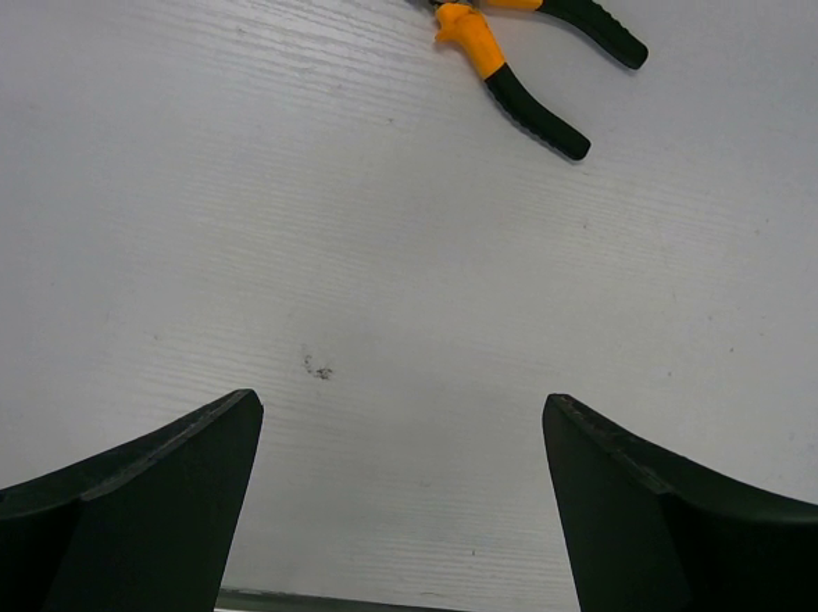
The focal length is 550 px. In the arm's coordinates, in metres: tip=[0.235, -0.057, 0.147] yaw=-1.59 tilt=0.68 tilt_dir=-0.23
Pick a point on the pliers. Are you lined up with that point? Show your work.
Pliers: at (461, 21)
Spot straight below the gripper: (368, 317)
Gap right in the image ≈ 0.042 m
Gap up in the image ≈ 0.135 m
Image right, in the arm's axes = (cos(yaw), sin(yaw)) = (cos(-1.59), sin(-1.59)) = (-0.019, -1.000)
Image up, in the arm's axes = (-sin(yaw), cos(yaw)) = (1.000, -0.019)
Move = gap right × image right + gap up × image up = 0.042 × (-0.019, -1.000) + 0.135 × (1.000, -0.019) = (0.134, -0.045) m
Target = tip + move = (0.235, -0.057) + (0.134, -0.045) = (0.369, -0.102) m
Length of the move = √(0.134² + (-0.045)²) = 0.141 m
Lined up (within 0.02 m)? 0.141 ≥ 0.02, so no
